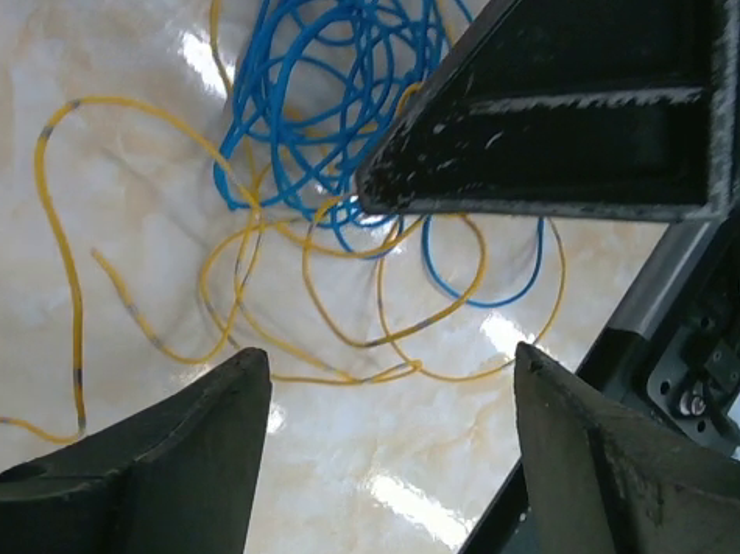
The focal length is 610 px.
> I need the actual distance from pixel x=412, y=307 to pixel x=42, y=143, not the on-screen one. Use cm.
Looks like 13.5 centimeters.
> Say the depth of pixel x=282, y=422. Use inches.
It's about 8.6 inches away.
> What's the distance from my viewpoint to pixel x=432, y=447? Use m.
That's 0.251 meters.
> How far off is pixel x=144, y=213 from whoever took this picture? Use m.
Depth: 0.189 meters.
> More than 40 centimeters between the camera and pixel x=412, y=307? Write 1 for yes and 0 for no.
0
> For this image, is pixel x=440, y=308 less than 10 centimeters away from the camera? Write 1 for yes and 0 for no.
0
